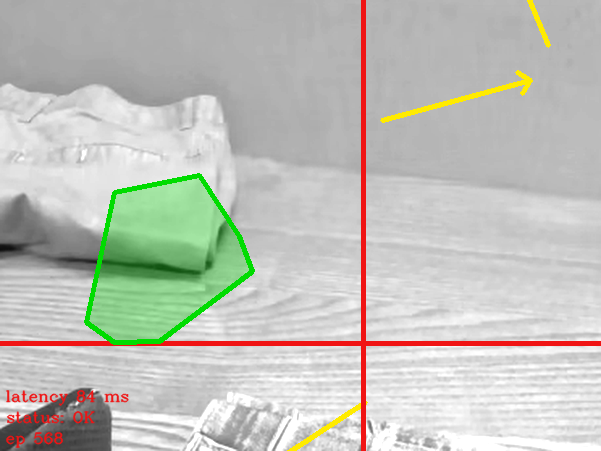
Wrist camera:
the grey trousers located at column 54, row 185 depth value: 42.0 cm.
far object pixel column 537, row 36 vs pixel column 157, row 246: Pixel column 537, row 36.
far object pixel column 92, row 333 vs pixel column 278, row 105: Pixel column 278, row 105.
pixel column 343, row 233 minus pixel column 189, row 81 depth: -9.6 cm.
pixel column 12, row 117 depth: 53.3 cm.
